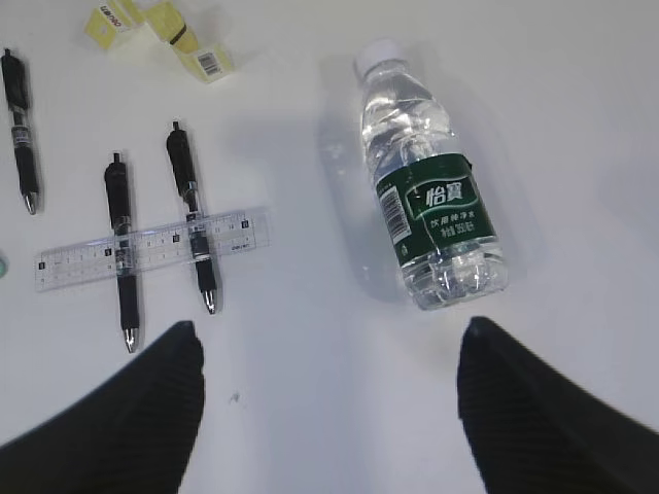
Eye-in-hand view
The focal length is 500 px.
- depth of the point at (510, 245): 333mm
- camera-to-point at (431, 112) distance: 309mm
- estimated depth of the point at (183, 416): 104mm
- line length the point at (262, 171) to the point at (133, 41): 158mm
